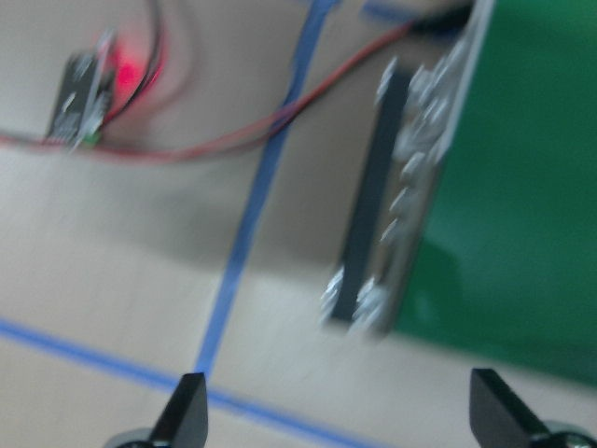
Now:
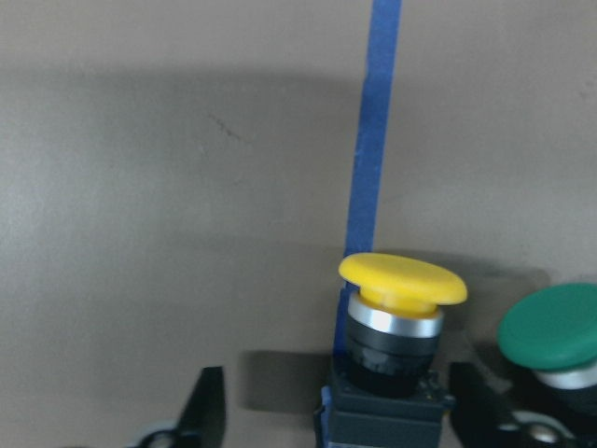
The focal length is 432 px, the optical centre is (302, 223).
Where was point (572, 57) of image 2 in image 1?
out of view
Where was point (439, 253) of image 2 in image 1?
out of view
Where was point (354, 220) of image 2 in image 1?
out of view
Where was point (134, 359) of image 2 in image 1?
out of view
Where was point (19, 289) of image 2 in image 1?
out of view
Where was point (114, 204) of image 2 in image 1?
out of view
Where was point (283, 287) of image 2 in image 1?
out of view
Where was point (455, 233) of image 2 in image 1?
out of view
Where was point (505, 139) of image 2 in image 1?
out of view
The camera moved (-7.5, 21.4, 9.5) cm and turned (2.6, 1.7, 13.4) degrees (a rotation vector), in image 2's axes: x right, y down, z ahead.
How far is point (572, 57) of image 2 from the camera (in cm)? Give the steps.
Match in image 1: out of view, so can't triangulate
Depth ≈ 15.4 cm
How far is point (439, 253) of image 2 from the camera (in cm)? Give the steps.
Match in image 1: out of view, so can't triangulate
Depth ≈ 15.7 cm
